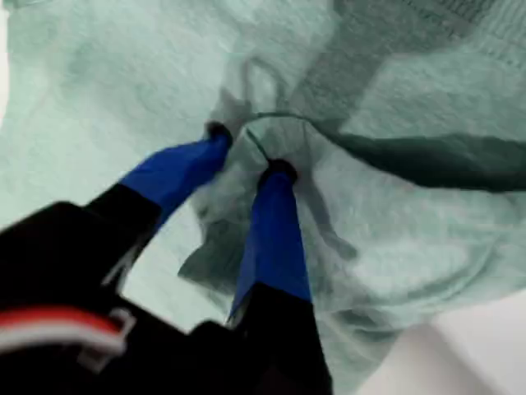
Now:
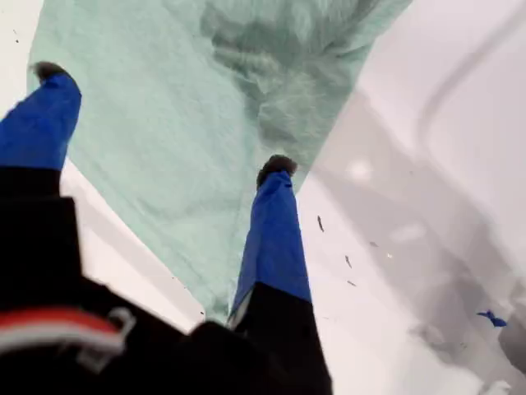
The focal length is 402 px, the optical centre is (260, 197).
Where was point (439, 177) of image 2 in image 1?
out of view
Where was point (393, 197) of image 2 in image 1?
out of view
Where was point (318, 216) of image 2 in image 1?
out of view
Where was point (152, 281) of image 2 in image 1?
out of view
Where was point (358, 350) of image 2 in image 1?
out of view
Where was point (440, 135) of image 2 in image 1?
out of view
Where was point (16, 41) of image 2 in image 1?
out of view
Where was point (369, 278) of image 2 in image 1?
out of view
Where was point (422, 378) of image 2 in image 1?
out of view
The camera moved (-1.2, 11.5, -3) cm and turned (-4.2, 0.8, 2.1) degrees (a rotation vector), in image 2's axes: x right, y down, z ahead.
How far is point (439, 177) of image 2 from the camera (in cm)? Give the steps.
Same point in image 1: out of view, so can't triangulate
Depth ~ 20.4 cm
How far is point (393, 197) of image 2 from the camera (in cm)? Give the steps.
Same point in image 1: out of view, so can't triangulate
Depth ~ 22.1 cm
